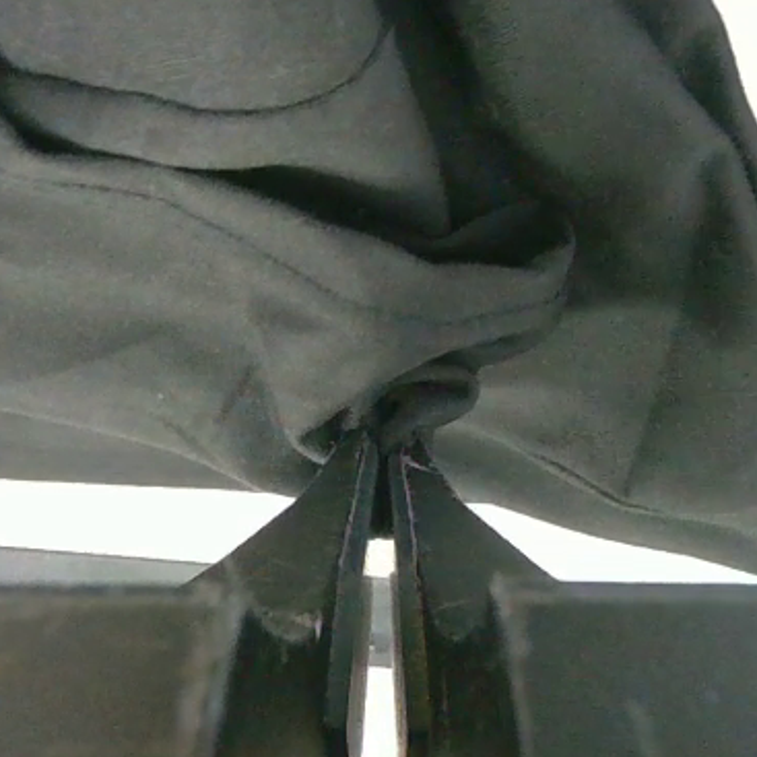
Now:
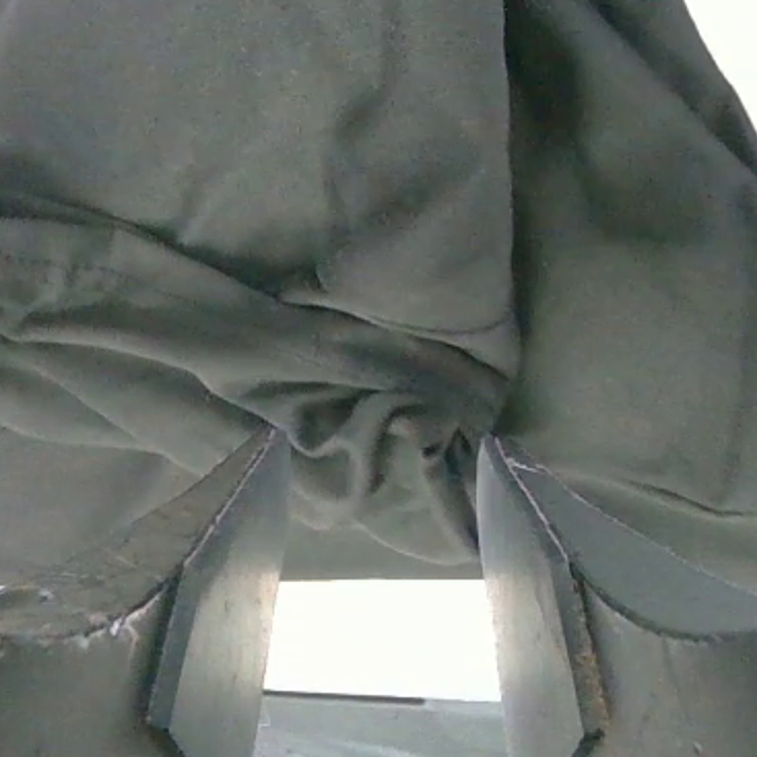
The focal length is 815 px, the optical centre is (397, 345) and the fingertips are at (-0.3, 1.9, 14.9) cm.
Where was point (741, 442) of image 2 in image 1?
[656, 438]
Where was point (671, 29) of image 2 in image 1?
out of view
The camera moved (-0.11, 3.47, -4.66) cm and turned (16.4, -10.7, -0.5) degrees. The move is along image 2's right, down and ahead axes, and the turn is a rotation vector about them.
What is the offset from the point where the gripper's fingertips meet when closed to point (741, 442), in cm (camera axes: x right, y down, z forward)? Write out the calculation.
Same point in image 1: (656, 438)
Lens distortion: small
Corrected for the turn = (656, 438) rotated by (-16.4, 10.7, 0.5) degrees = (866, 714)
Parallax in y = 714 - 442 = 272 px
Pixels from centre = 714 - 345 = 369 px
Depth = (focal length * move down - pixels from centre * move ahead) / parallax = (815 * 3.47 - 369 * (-4.66)) / 272 = (2828.05 - (-1719.54)) / 272 = 4547.59 / 272 = 16.7 cm
Right of the camera = (x - centre x) * depth / focal length = (741 - 397) * 16.7 / 815 = 7.0 cm
Down from the camera = (y - centre y) * depth / focal length = (442 - 345) * 16.7 / 815 = 2.0 cm
Offset = (right, down, depth) - fingertips = (7.0, 2.0, 16.7) - (-0.3, 1.9, 14.9) = (7.3, 0.1, 1.8) cm
Is that point where the fingertips would close? no
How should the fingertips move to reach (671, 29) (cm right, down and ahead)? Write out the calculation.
Same point in image 1: out of view, so can't triangulate
Depth: about 14.1 cm
Right of the camera = (x - centre x) * depth / focal length = (671 - 397) * 14.1 / 815 = 4.7 cm
Down from the camera = (y - centre y) * depth / focal length = (29 - 345) * 14.1 / 815 = -5.5 cm
Offset = (right, down, depth) - fingertips = (4.7, -5.5, 14.1) - (-0.3, 1.9, 14.9) = (5.0, -7.4, -0.8) cm
Is that point where the fingertips would close? no
